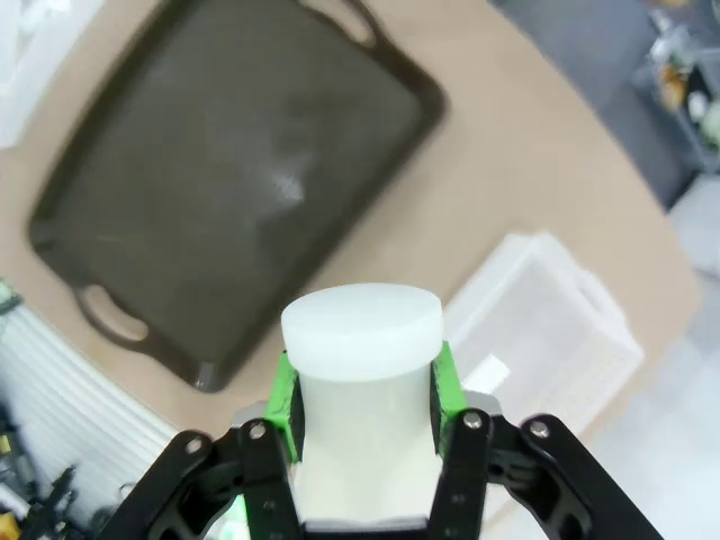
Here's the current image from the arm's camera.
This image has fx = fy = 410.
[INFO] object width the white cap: 2 in
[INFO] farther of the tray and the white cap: the tray
